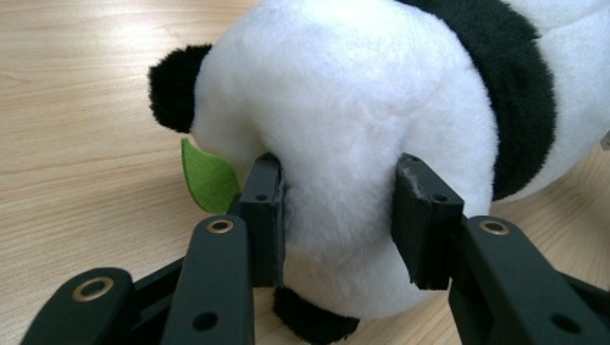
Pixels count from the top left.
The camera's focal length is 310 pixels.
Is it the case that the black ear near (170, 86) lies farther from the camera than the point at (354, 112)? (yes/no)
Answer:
Yes
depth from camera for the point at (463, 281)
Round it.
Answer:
0.07 meters
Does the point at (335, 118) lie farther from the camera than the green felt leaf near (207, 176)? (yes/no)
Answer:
No
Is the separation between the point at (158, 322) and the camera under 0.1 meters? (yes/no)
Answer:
Yes
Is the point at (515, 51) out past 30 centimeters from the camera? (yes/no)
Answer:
No
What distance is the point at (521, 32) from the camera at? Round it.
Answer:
0.13 meters
